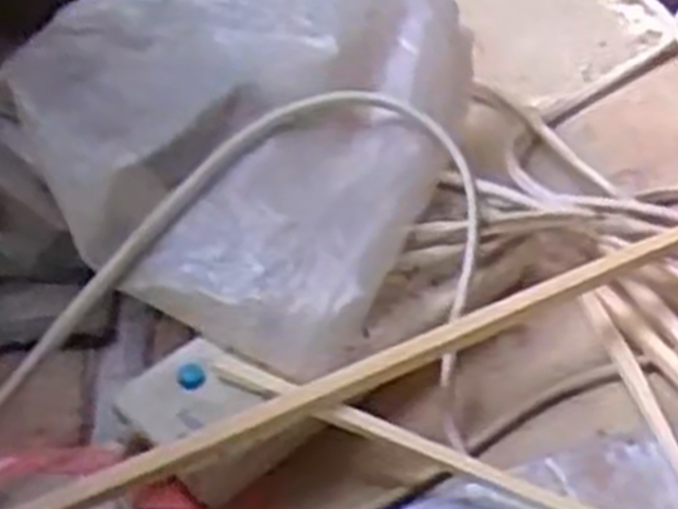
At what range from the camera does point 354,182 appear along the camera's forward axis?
23.26 inches

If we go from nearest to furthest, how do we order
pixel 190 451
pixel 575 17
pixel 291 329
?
pixel 190 451 → pixel 291 329 → pixel 575 17

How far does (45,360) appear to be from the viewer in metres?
0.61

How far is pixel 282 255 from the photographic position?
22.41 inches

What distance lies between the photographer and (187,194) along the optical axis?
60.7 cm

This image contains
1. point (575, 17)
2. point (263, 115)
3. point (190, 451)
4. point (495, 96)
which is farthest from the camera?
point (575, 17)

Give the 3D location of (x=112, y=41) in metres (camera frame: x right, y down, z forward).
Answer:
(-0.129, -0.122, 0.662)

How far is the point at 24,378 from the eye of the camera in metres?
0.60

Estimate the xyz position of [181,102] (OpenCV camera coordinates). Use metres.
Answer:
(-0.084, -0.081, 0.619)

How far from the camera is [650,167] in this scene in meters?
0.69

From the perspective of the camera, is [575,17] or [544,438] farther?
[575,17]

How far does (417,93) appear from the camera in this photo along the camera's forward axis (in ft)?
2.11

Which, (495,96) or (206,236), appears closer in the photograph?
(206,236)

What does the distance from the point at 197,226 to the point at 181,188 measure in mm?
28

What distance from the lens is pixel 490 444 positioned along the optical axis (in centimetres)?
55.1

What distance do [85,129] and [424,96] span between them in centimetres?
18.8

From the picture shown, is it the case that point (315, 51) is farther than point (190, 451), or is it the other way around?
point (315, 51)

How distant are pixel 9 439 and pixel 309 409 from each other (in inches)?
6.44

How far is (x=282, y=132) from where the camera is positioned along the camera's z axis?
2.025ft

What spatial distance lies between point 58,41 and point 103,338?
0.580 ft

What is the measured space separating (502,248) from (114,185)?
20.7 centimetres

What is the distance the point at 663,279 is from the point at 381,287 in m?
0.15

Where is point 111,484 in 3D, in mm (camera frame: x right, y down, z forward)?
(-99, 100, 497)
